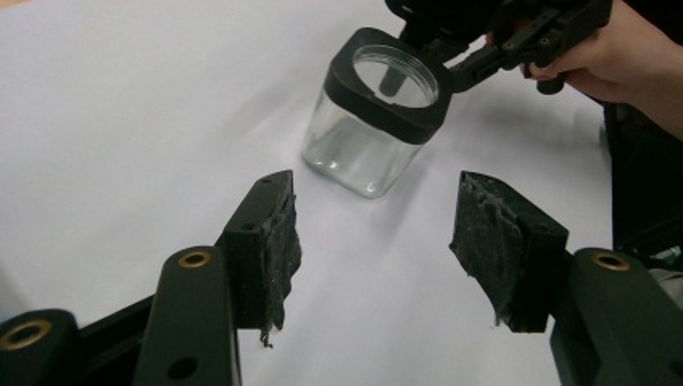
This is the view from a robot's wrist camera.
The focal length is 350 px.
Could you estimate how far the jar at (371, 121) is from the camera?
~19.9 centimeters

Next: the surface at (245, 129) or the surface at (15, 232), which is closer to the camera?
the surface at (15, 232)

Which one's nearer, the surface at (57, 71) or the surface at (53, 206)?
the surface at (53, 206)

Would the surface at (379, 356) be farther from the viewpoint than the surface at (124, 31)? Answer yes or no.
no

How far from the surface at (340, 123) is the jar at (371, 121)?
~2.2 centimeters

Checking: how far is the surface at (124, 31) from the surface at (15, 232)?
~17.9 centimeters

Work out how far the surface at (340, 123) is from the camera's viewpoint.
~21.3 centimeters

Measure the straight-line distance from the surface at (245, 129) to the surface at (53, 206).
~12.3 centimeters

